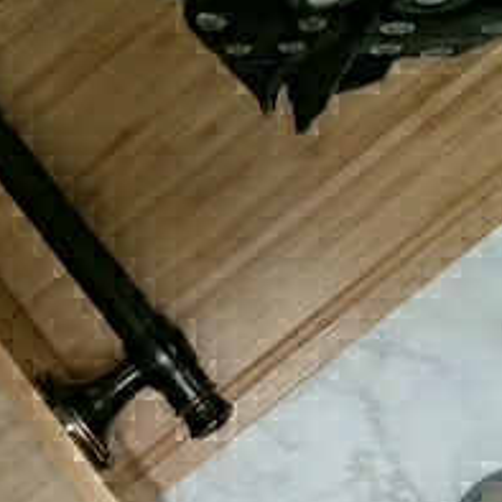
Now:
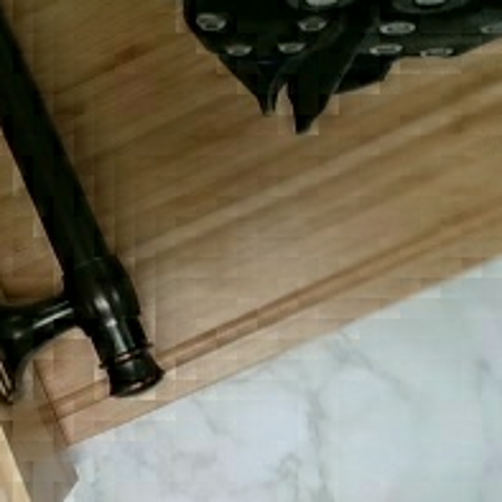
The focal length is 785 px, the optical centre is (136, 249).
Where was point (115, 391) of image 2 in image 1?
[196, 433]
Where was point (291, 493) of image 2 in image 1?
[370, 484]
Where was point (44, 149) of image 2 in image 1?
[79, 239]
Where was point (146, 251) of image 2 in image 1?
[184, 301]
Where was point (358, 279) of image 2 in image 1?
[376, 279]
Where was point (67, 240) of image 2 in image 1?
[120, 312]
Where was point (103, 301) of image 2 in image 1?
[163, 357]
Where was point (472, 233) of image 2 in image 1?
[465, 213]
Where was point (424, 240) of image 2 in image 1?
[424, 230]
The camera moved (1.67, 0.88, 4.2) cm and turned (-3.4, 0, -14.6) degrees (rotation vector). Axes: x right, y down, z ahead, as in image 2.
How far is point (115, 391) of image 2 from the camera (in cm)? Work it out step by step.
In image 1: (196, 433)
Lens distortion: small
With the camera's turn undone = (196, 433) rotated by (3.4, 0, 14.6) degrees = (153, 394)
Disparity in x = 153 - 115 = 38 px
Pixels from centre = 153 - 136 = 17 px
Depth = (focal length * move right - pixels from centre * move ahead) / disparity = (785 * 1.67 - 17 * 4.2) / 38 = (1310.95 - 71.4) / 38 = 1239.55 / 38 = 32.6 cm
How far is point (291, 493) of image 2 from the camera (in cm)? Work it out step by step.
In image 1: (370, 484)
Lens distortion: small
With the camera's turn undone = (370, 484) rotated by (3.4, 0, 14.6) degrees = (306, 485)
Disparity in x = 306 - 291 = 15 px
Pixels from centre = 306 - 136 = 170 px
Depth = (focal length * move right - pixels from centre * move ahead) / disparity = (785 * 1.67 - 170 * 4.2) / 15 = (1310.95 - 714) / 15 = 596.95 / 15 = 39.8 cm
